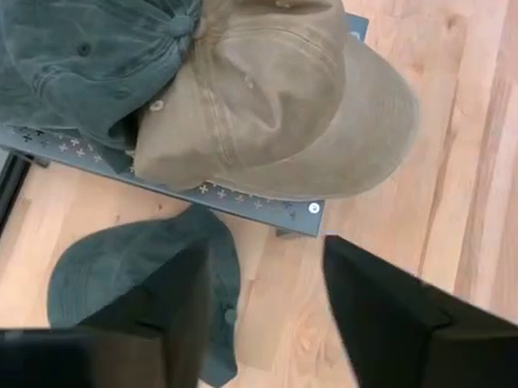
### So in this frame, is the gripper off to the left or the right of the cloth seen at (281,121)?
left

### To end up at the cloth seen at (281,121), should the hat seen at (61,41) be nudged left or right?
right

### Would the tan brim remain out of reach after the fingertips travel 0.14 m straight toward it? Return a boolean.
true

### In the frame, which way do you look from the tan brim to find the hat: down or up?
up

